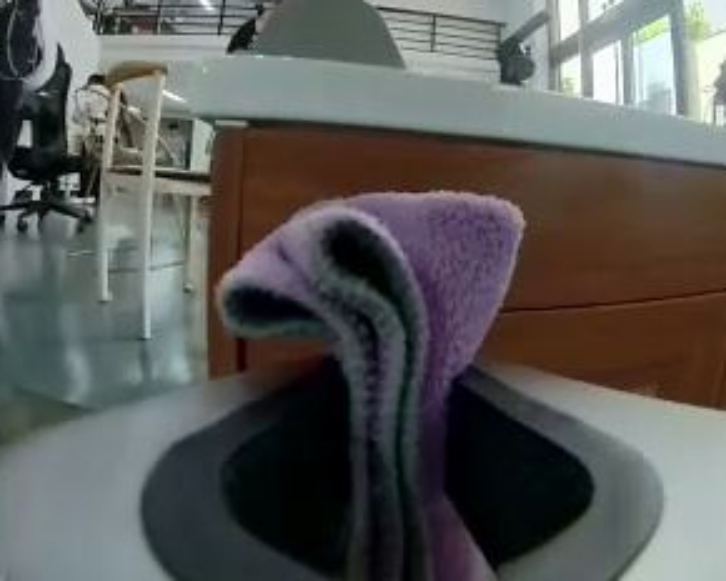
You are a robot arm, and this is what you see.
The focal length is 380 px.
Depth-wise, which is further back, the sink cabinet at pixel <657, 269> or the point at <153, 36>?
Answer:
The point at <153, 36>, it's more distant.
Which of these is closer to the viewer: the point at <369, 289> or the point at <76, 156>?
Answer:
The point at <369, 289> is closest.
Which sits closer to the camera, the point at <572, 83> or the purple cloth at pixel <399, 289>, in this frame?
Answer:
The purple cloth at pixel <399, 289>, it seems.
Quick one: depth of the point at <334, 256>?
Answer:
Estimated at 3.2 inches.
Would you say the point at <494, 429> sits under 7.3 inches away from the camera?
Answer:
Yes.
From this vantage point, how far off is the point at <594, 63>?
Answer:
Maybe 149.3 inches.
